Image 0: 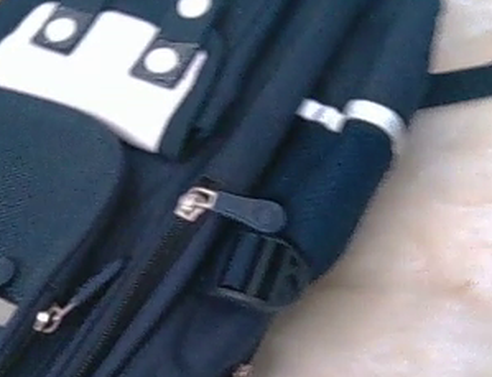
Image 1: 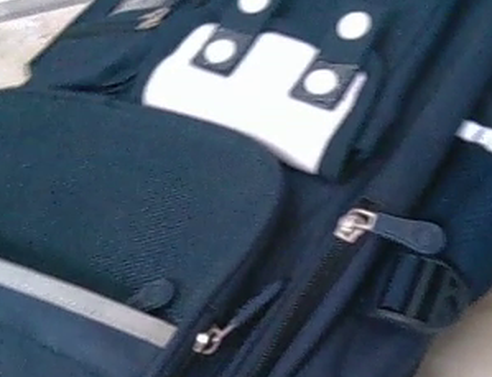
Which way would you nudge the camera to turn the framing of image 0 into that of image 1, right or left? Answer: left
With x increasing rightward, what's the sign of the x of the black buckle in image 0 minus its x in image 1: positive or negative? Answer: negative
